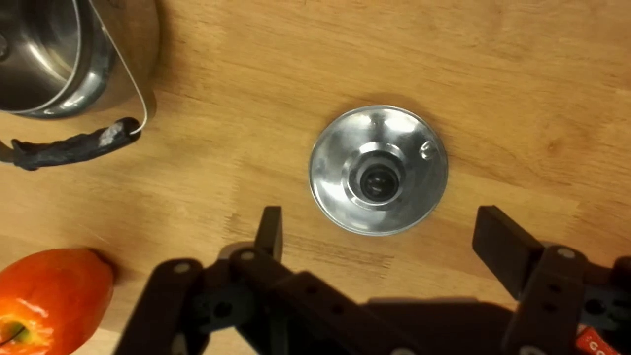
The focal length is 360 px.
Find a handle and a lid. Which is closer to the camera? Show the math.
Handle: pixel (74, 147), depth ≈ 21.1 cm
Lid: pixel (377, 169), depth ≈ 24.6 cm
Depths: 21.1 < 24.6
Answer: handle
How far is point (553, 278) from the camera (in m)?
0.096
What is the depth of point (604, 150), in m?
0.238
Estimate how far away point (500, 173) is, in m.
0.252
